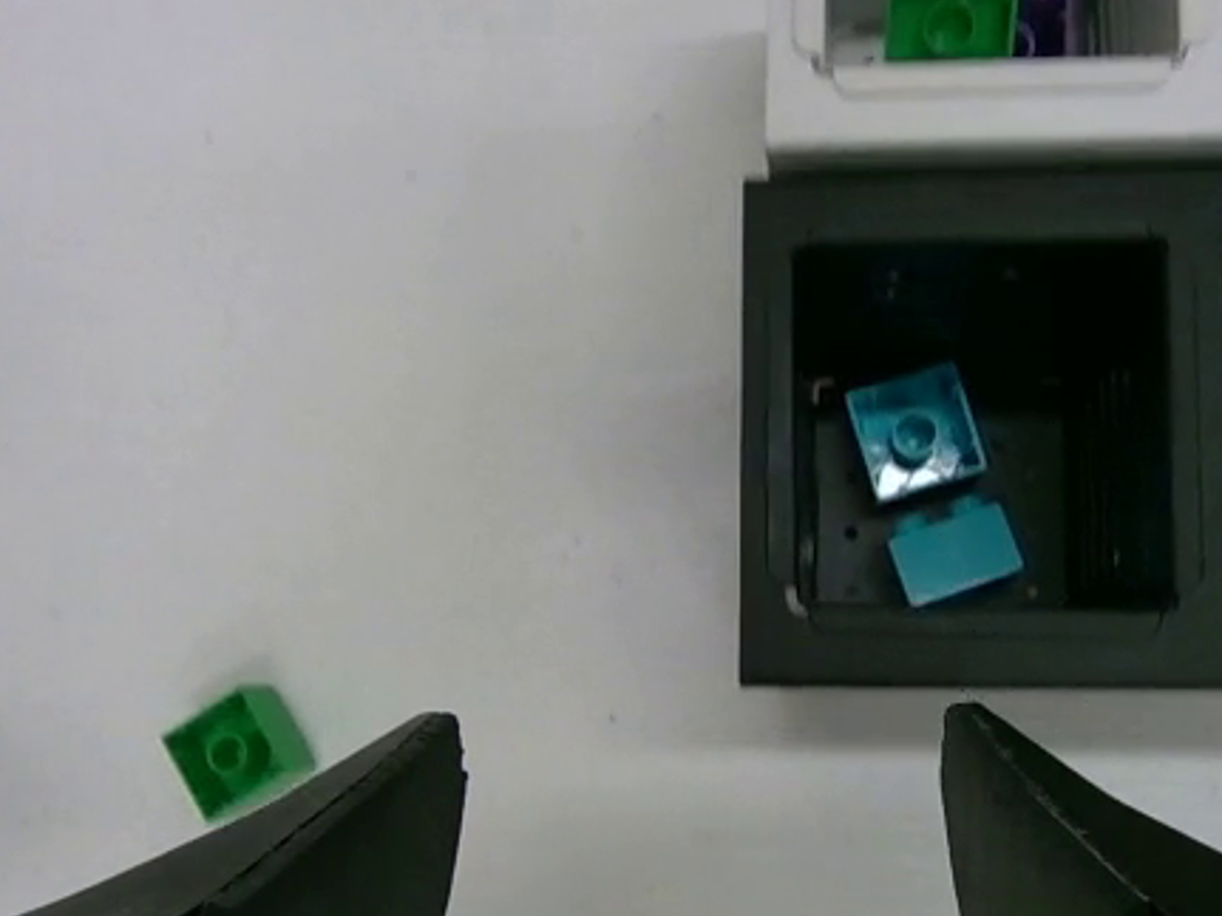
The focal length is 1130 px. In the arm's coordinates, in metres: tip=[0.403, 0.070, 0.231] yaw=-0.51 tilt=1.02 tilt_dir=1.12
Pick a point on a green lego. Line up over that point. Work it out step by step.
Green lego: at (951, 9)
Where the gripper would land: (791, 738)
Gap right in the picture ≈ 0.047 m
Gap up in the picture ≈ 0.175 m
Picture right, in the arm's axes = (cos(yaw), sin(yaw)) = (cos(-0.51), sin(-0.51)) = (0.873, -0.488)
Picture up, in the arm's axes = (-sin(yaw), cos(yaw)) = (0.488, 0.873)
Move = gap right × picture right + gap up × picture up = 0.047 × (0.873, -0.488) + 0.175 × (0.488, 0.873) = (0.126, 0.130) m
Goal = tip + move = (0.403, 0.070) + (0.126, 0.130) = (0.529, 0.200) m
Length of the move = √(0.126² + 0.130²) = 0.181 m
Lined up before the move (within 0.02 m)? 0.181 ≥ 0.02, so no
